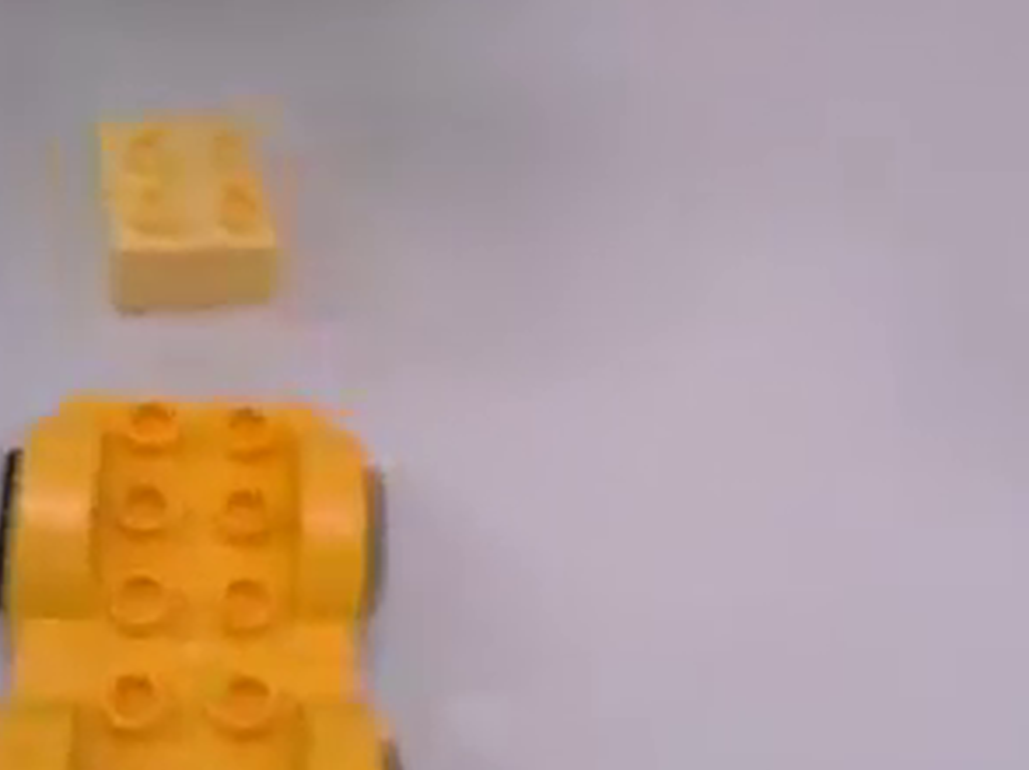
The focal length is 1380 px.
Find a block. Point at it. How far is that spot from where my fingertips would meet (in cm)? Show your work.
Where the fingertips would meet: at (466, 711), depth ~ 9.5 cm
Block: at (183, 190), depth ~ 26.9 cm
Ahead = object depth - fingertip depth = 26.9 - 9.5 = 17.4 cm
Right of the fingertips ~ -5.4 cm
Down from the fingertips ~ -3.8 cm
Straight-line distance = sqrt(ahead**2 + right**2 + down**2) = sqrt(17.4**2 + (-5.4)**2 + (-3.8)**2) = 18.6 cm
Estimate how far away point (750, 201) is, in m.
0.334
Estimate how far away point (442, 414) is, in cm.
27.1
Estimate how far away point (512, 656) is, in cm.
23.9
